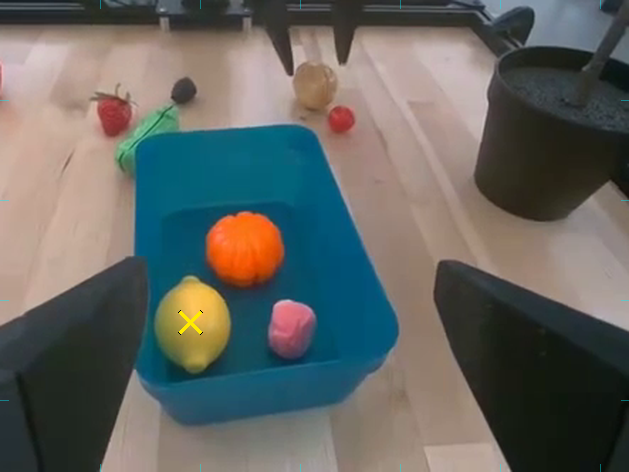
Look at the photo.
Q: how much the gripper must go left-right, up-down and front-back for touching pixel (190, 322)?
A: 4.1 cm to the left, 8.7 cm down, 11.9 cm forward
